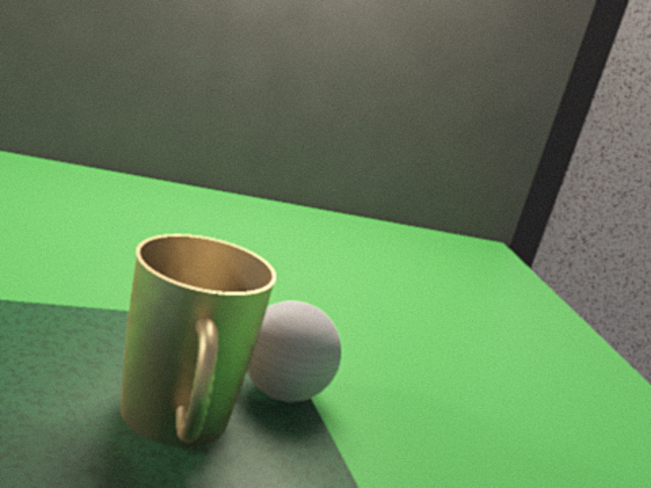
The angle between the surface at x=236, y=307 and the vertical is 1 degree.
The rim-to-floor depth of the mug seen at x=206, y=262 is 96 millimeters.
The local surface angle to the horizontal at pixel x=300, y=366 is 79 degrees.
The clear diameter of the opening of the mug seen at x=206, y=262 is 78 millimeters.
